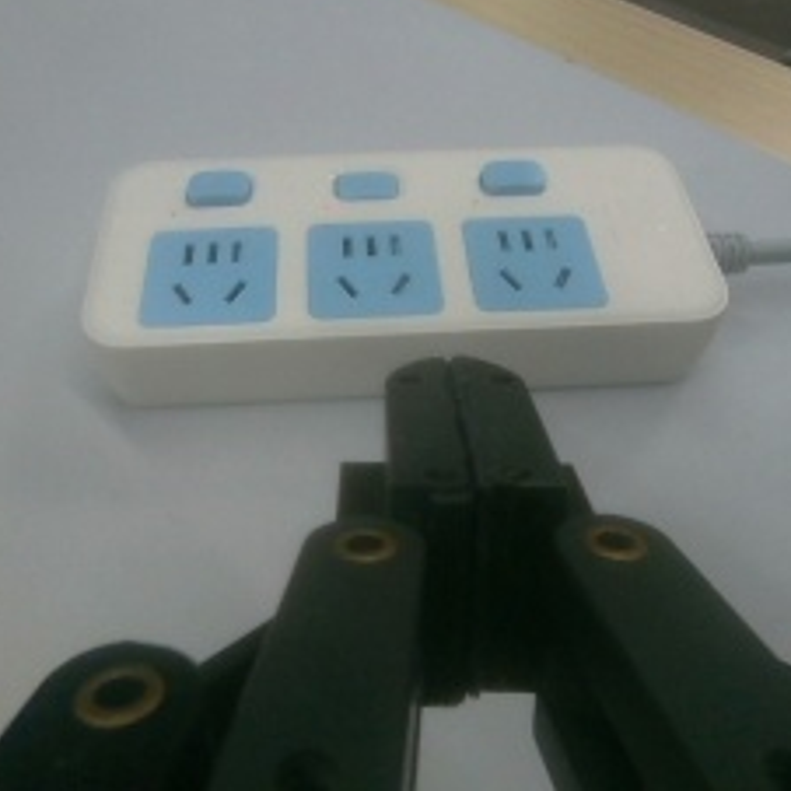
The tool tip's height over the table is eighty-one millimetres.
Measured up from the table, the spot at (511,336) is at twenty-six millimetres.
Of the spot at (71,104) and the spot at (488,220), the spot at (488,220) is higher.
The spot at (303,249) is thirty millimetres above the table.
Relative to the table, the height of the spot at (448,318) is thirty millimetres.
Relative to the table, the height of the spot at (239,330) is thirty millimetres.
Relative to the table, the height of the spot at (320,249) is thirty millimetres.
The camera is one hundred seventy-six millimetres above the table.
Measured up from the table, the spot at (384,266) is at thirty-one millimetres.
